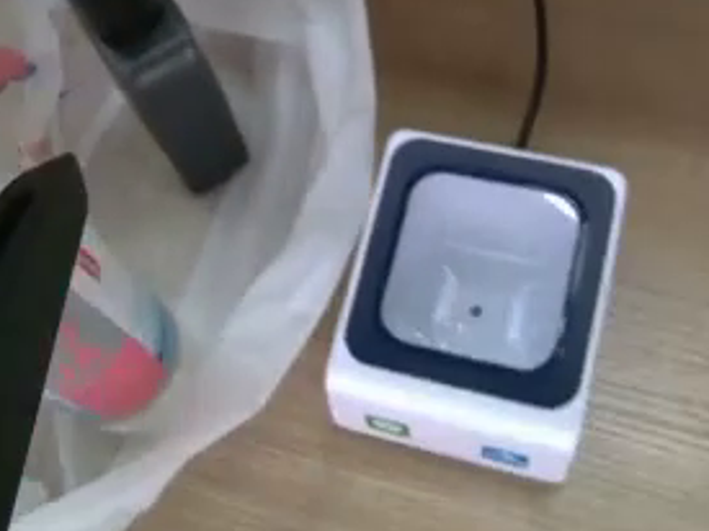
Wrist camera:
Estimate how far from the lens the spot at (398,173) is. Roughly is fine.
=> ~0.32 m
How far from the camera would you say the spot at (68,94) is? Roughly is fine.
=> ~0.42 m
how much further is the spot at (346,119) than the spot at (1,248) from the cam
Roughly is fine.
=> ~0.24 m
